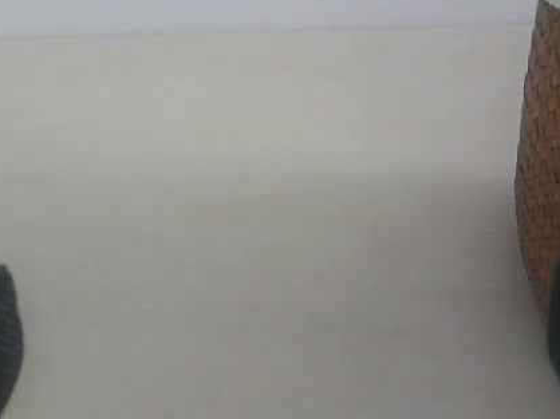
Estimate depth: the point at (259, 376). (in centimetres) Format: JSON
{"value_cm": 33.3}
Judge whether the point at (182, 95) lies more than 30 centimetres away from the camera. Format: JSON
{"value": true}
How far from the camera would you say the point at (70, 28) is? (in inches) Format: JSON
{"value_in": 27.4}
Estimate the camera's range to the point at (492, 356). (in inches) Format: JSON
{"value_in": 13.0}
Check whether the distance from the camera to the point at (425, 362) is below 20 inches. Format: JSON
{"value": true}
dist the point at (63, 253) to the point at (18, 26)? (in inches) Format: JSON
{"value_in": 15.3}
